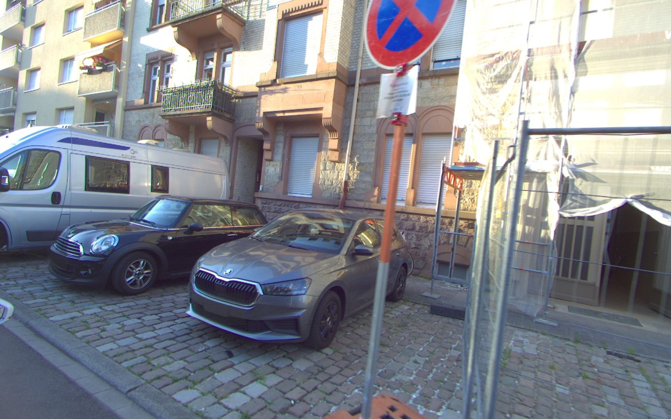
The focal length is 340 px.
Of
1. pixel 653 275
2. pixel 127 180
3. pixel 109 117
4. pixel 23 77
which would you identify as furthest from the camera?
pixel 23 77

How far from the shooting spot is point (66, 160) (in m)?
6.27

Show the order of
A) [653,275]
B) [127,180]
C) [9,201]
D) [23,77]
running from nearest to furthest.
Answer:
1. [9,201]
2. [127,180]
3. [653,275]
4. [23,77]

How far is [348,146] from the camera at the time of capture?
9656 mm

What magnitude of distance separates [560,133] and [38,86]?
97.4 feet

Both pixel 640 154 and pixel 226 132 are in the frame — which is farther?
pixel 226 132

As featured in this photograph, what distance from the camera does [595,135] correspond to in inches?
62.2

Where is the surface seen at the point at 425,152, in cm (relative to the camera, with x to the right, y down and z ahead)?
(225, -163, 882)

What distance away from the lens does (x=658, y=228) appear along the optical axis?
8.55 metres

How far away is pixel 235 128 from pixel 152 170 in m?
5.05

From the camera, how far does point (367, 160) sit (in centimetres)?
944

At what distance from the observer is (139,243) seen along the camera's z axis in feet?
15.8

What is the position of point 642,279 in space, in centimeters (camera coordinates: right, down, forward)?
(838, 159, 948)

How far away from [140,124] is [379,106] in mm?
16815

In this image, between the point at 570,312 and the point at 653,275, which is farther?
the point at 653,275

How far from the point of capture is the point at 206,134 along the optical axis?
1313 cm

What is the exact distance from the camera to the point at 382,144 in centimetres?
928

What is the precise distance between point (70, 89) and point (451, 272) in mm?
22295

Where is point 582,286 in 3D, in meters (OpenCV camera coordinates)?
(5.23, 1.40, 7.36)

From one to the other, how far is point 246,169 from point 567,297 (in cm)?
1047

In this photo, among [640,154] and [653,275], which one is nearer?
[640,154]

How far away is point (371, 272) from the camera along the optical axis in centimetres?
454

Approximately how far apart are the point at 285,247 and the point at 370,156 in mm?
5756
